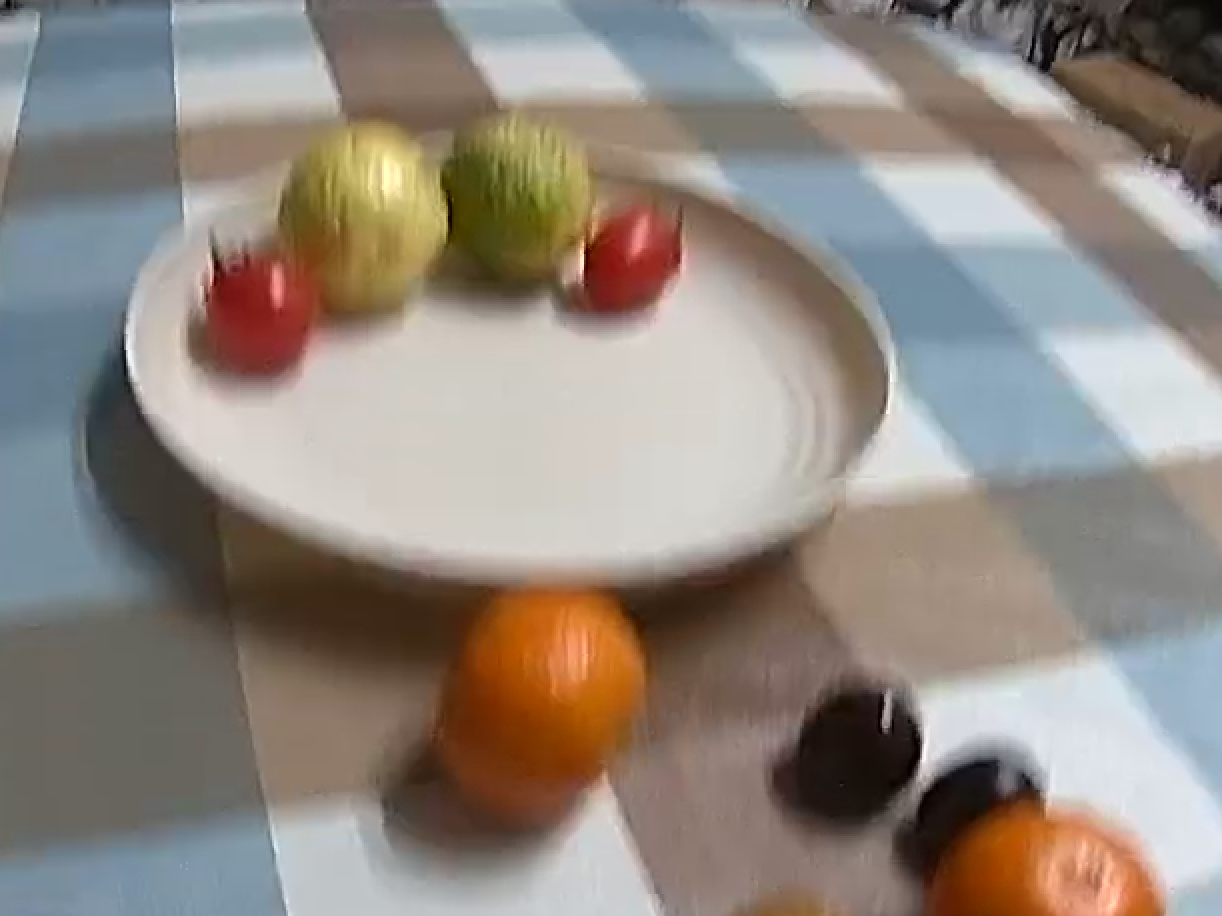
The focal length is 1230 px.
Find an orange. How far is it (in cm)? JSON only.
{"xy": [549, 667], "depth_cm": 21.0}
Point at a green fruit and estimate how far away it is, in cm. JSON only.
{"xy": [359, 215], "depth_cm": 31.2}
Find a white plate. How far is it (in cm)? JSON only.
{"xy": [493, 441], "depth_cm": 30.9}
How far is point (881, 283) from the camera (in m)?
0.403
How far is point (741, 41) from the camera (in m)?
0.567
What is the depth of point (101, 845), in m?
0.214
